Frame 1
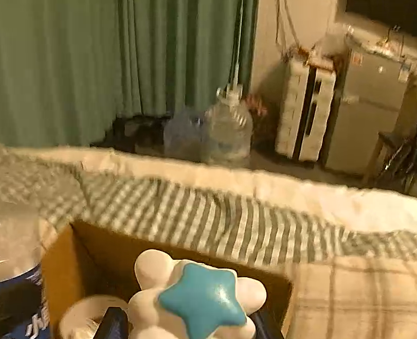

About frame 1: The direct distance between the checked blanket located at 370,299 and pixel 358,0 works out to 2.08 metres.
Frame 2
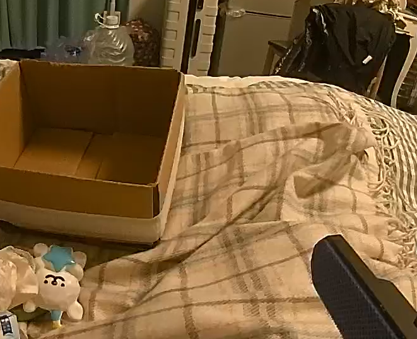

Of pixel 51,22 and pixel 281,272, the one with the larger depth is pixel 51,22.
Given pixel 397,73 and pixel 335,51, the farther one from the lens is pixel 397,73.
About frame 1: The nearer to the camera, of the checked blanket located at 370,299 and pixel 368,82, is the checked blanket located at 370,299.
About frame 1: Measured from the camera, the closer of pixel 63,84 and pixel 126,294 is pixel 126,294.
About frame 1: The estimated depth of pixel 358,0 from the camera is 1.70 metres.
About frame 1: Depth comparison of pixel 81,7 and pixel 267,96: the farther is pixel 267,96.
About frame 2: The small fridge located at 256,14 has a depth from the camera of 2.05 metres.
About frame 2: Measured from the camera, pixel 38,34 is 2.28 metres away.
